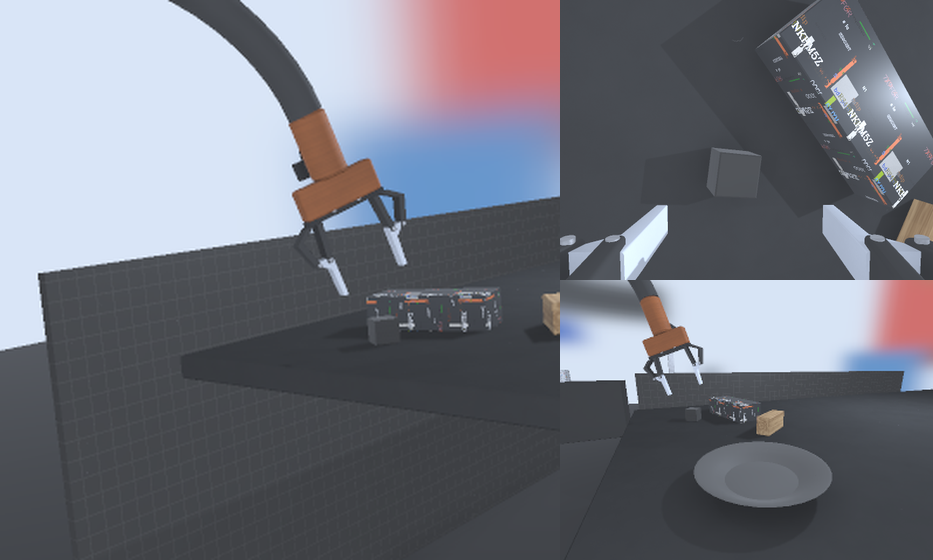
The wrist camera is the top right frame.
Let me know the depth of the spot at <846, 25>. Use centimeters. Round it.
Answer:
19 centimeters
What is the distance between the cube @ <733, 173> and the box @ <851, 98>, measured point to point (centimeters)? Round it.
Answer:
10 centimeters
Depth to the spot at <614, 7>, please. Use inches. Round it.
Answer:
7 inches
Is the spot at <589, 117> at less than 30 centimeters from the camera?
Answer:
yes
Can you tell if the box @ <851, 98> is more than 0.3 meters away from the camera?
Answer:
no
